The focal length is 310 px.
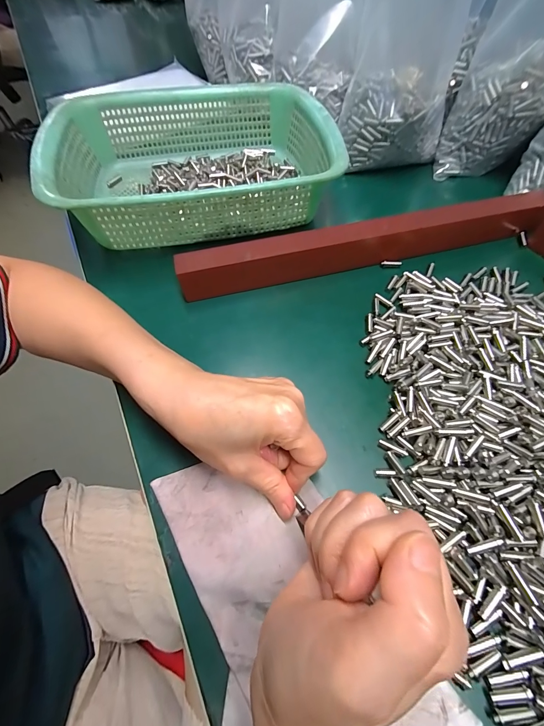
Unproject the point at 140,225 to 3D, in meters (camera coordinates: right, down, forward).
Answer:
(-0.126, -0.134, 0.304)

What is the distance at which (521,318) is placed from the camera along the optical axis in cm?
26.9

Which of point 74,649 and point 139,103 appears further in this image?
point 139,103

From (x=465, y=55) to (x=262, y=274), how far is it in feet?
1.34

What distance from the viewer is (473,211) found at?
30.6 centimetres

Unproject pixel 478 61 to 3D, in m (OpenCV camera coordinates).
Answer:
(0.249, -0.361, 0.356)

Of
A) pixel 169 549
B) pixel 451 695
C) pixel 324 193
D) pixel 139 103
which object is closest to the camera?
pixel 451 695

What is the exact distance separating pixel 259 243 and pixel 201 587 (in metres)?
0.27

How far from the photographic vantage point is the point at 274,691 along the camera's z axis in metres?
0.11

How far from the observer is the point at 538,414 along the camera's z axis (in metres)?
0.22

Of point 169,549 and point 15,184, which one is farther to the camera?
point 15,184

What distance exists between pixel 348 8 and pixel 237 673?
63.3 cm

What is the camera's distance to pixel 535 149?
13.16 inches

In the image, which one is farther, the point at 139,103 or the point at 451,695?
the point at 139,103

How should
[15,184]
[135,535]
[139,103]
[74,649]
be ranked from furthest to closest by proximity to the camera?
[15,184] > [139,103] > [135,535] > [74,649]

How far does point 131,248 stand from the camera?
33.3 centimetres

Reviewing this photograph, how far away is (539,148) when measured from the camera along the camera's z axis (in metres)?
0.33

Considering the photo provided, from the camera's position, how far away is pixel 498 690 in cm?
15.5

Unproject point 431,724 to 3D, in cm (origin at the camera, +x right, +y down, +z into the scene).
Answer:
(7.7, 17.2, 14.8)

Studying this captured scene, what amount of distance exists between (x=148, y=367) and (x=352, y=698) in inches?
6.88

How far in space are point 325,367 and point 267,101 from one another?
0.37 metres

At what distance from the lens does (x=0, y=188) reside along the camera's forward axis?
5.949 ft

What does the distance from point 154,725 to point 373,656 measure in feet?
1.08
